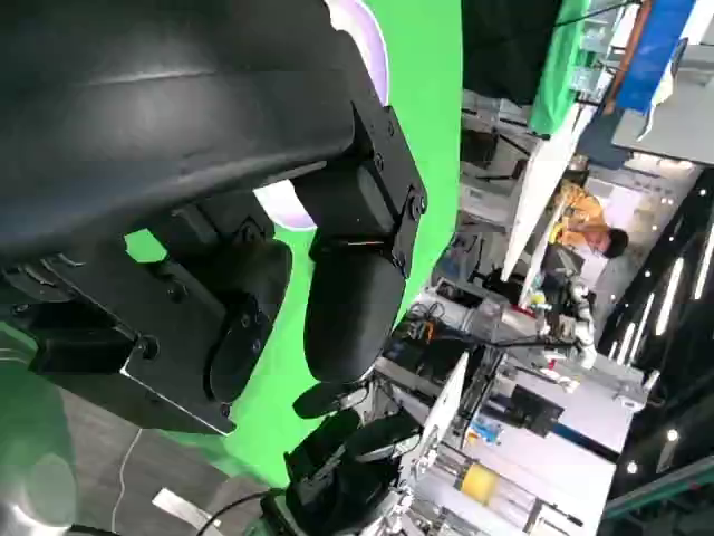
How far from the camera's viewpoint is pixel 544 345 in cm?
253.6

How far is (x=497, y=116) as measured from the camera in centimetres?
109.6

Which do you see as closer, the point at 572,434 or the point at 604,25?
the point at 604,25

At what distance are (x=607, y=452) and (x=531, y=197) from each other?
2.573 meters

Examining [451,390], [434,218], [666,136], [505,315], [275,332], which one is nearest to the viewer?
[275,332]

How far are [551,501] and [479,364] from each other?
1.019m

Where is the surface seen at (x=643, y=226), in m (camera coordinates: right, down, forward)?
(2.789, -0.436, 4.340)

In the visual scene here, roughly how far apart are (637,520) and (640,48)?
4.045 m

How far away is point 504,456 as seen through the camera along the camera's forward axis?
3.064 m

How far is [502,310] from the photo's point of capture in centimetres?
267.1

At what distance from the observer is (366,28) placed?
1.268 ft

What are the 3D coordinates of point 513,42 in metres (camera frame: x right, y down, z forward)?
(0.324, -0.490, 0.938)

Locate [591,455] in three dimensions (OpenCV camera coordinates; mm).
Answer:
(1595, 1298, 3036)

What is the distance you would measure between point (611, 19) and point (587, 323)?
193.7 centimetres

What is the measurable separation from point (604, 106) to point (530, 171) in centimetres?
22.3

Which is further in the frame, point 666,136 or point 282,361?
point 666,136

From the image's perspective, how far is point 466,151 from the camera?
8.927 feet

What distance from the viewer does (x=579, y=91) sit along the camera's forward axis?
1.027 m

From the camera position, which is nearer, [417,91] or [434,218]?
[417,91]

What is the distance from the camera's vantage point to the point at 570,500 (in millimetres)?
2916

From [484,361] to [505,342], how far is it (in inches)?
17.86

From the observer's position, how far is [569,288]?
2484 mm

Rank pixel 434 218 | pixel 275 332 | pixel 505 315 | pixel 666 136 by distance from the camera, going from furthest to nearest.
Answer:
pixel 505 315 > pixel 666 136 > pixel 434 218 > pixel 275 332
